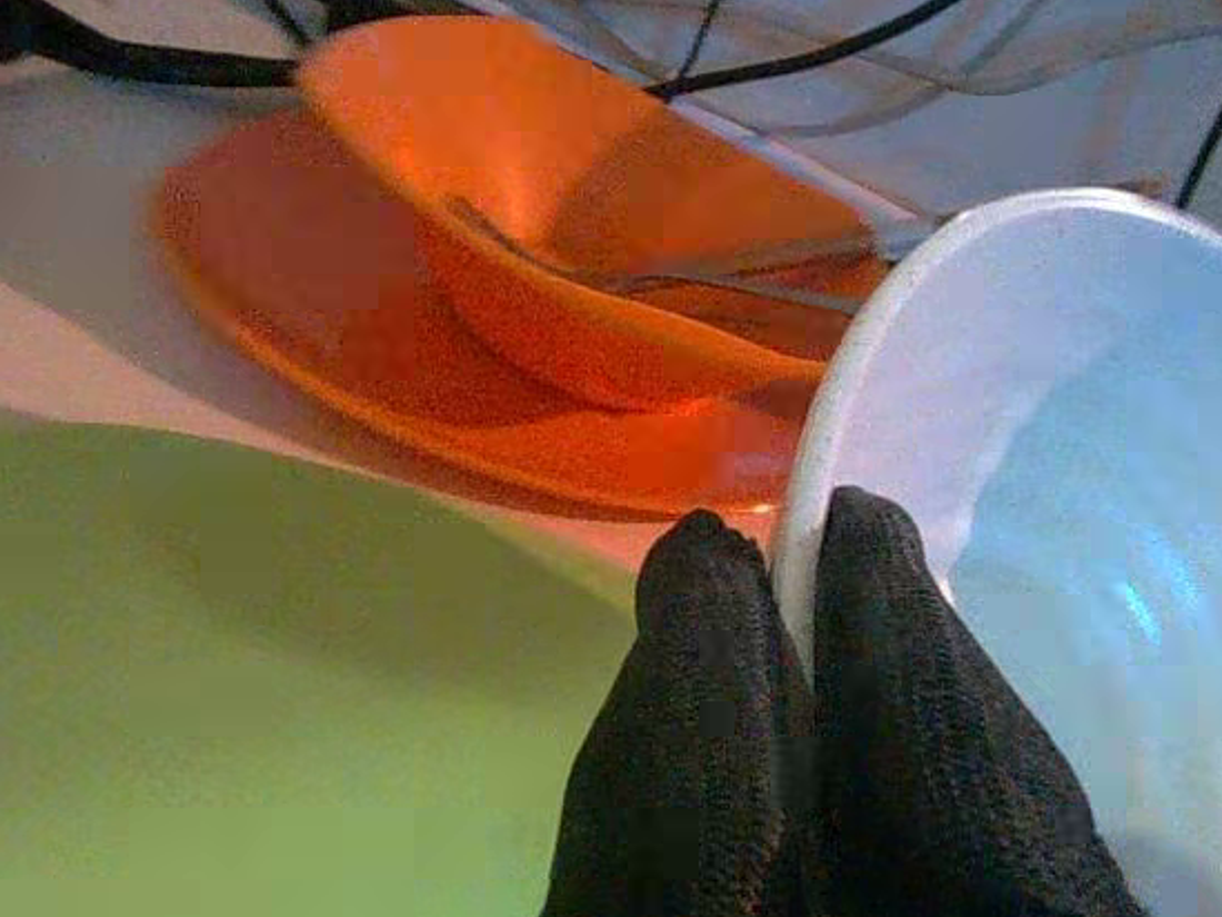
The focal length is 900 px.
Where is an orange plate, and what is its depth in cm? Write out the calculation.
Location: (355, 330)
Edge pixels: (167, 176), (760, 506)
Apparent size = √((760 - 167)² + (506 - 176)²) = 679 px
Physical size ≈ 19.4 cm
Distance = focal length · physical size / apparent size = 900 · 19.4 / 679 = 25.7 cm
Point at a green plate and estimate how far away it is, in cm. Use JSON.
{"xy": [241, 849], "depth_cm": 14.4}
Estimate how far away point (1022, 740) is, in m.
0.063
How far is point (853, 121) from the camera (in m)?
0.465
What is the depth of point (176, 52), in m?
0.309
